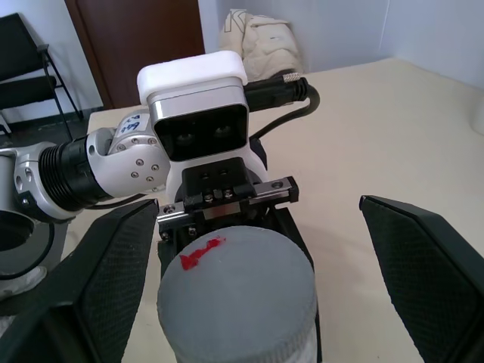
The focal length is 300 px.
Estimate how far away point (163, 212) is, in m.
0.144
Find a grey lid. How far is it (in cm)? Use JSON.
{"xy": [243, 305], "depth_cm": 7.8}
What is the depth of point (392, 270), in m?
0.084
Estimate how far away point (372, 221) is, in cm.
9.7
